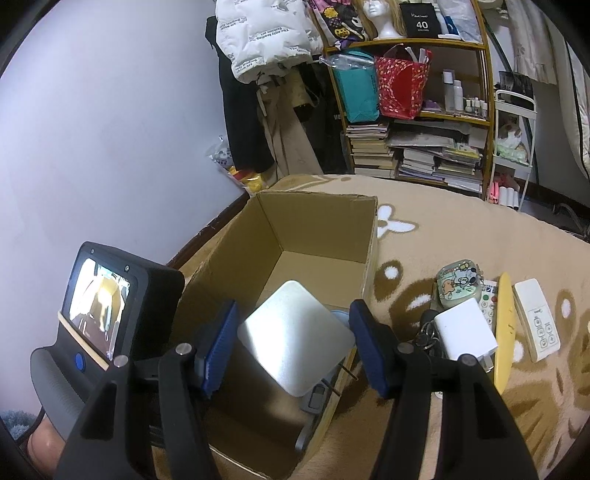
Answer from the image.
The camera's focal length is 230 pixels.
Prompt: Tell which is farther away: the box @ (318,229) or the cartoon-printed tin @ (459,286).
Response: The box

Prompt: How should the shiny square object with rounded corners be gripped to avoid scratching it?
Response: Gently, by its opposite edges

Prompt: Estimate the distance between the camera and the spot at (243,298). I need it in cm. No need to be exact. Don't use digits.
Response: Twenty-seven centimetres

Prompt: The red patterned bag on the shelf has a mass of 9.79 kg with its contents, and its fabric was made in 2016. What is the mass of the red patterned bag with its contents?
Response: 9.79 kg

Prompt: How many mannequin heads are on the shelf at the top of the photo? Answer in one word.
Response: One

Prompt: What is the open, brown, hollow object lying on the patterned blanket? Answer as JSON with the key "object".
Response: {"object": "cardboard box"}

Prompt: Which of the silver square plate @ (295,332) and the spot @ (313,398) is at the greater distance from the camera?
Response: The spot @ (313,398)

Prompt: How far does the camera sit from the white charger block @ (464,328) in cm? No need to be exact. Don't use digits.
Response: Sixteen centimetres

